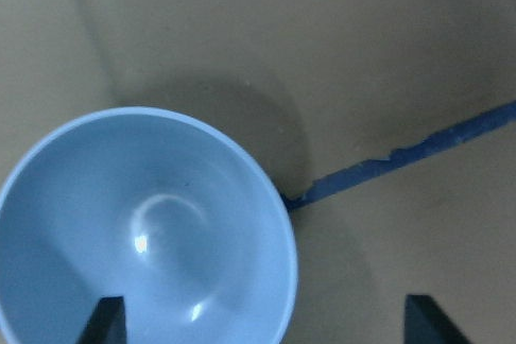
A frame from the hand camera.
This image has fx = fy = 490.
Operator: Give the straight-line distance between the bowl located at (136,204) and the tool tip. Answer in centimetres. Reply in plain English.
Robot: Looks like 11.1 cm.
